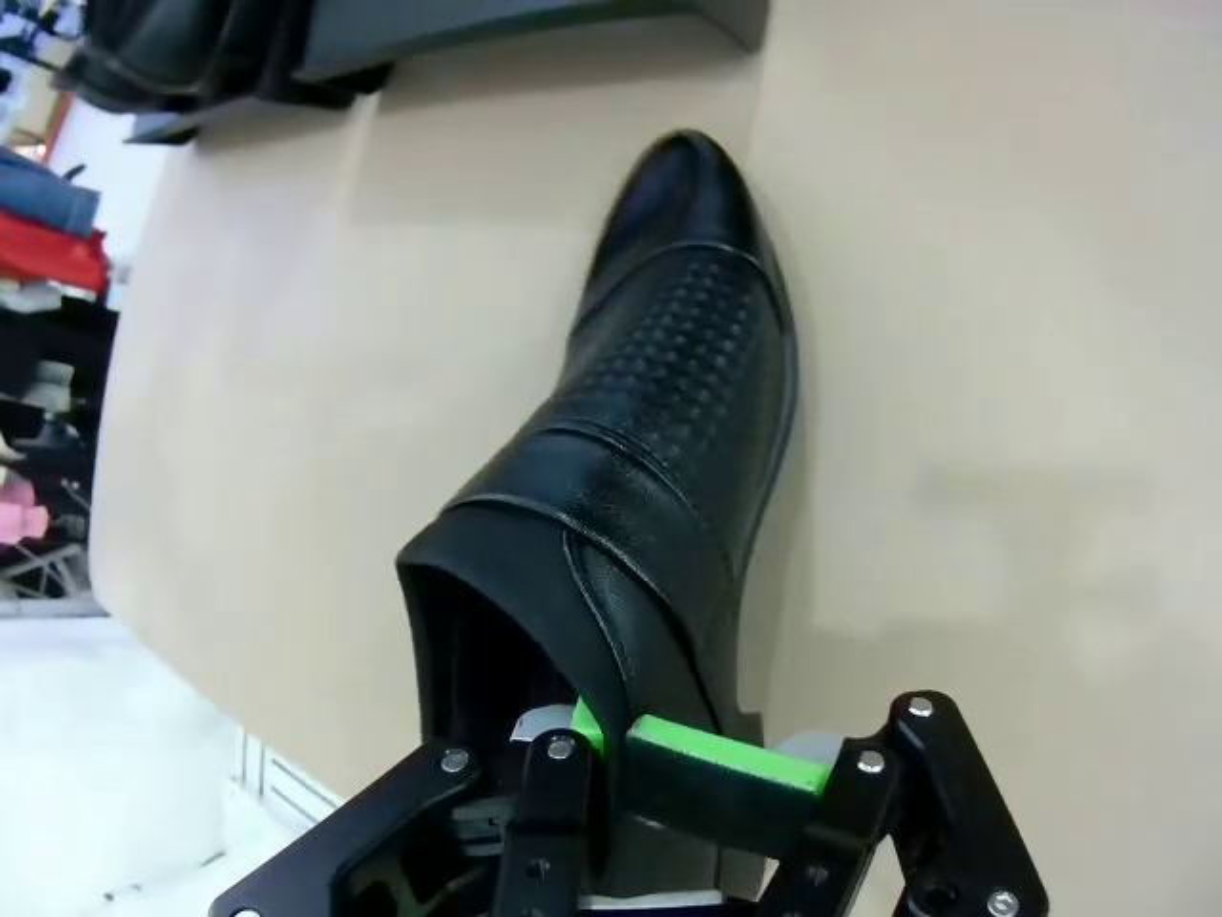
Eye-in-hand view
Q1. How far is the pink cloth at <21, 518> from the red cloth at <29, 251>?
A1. 52.0 cm.

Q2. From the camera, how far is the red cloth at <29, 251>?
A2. 91.2 cm.

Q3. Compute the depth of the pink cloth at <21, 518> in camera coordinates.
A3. 101.2 cm.

